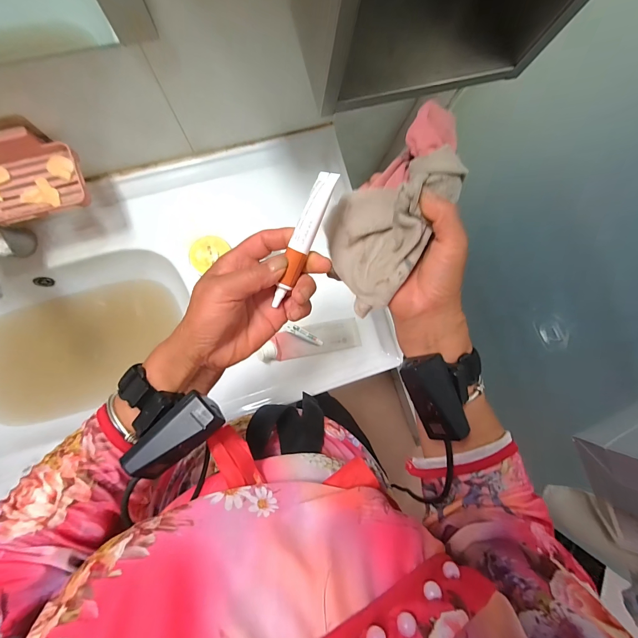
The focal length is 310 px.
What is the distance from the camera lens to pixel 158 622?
0.152 meters

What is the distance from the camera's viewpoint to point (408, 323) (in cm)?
28.6

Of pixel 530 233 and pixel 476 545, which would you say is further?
pixel 530 233

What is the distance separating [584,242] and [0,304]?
0.973m

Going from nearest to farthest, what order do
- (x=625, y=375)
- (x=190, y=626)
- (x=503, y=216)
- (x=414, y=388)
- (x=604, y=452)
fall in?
(x=190, y=626), (x=414, y=388), (x=604, y=452), (x=625, y=375), (x=503, y=216)

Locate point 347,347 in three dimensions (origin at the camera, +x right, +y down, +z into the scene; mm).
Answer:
(51, 51, 572)

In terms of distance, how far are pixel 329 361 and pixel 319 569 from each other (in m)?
0.391

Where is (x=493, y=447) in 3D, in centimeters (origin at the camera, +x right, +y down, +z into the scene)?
(15.1, 11.1, 27.0)

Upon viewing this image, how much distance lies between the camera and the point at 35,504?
0.731 ft

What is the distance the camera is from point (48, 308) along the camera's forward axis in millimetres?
617

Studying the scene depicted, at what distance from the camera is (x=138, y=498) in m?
0.260

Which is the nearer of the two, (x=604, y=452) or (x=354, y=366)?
(x=604, y=452)

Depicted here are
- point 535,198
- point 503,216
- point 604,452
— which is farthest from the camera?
point 503,216

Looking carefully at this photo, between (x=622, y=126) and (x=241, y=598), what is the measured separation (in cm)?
61.6

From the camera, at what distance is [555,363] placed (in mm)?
536

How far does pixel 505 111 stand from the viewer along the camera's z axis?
1.632 ft

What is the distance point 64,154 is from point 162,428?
430 millimetres

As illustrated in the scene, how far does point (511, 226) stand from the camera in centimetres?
56.2

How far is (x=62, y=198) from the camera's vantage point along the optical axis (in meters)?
0.429

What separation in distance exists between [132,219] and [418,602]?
2.057ft

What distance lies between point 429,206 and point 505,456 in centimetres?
22.4

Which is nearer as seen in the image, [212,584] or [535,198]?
[212,584]

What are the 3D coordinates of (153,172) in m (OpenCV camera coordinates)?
(-0.278, -0.246, 0.525)
